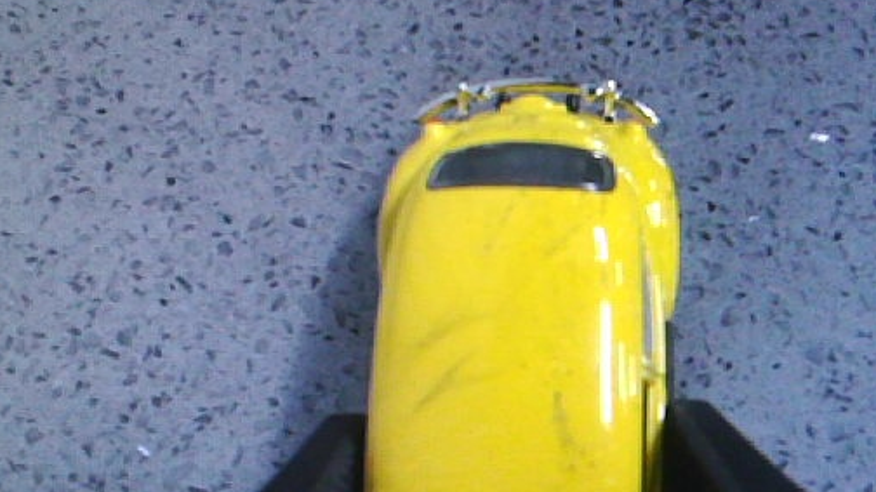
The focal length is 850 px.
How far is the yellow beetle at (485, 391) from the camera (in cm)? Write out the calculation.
True size ≈ 3.8 cm
Edges: (371, 391), (666, 391)
Size in pixels = 666 − 371 = 295 px
Depth = focal length × true size / size in pixels = 850 × 3.8 / 295 = 10.9 cm
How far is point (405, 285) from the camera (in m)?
0.108
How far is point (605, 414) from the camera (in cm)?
10.0
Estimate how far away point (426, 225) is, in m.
0.109
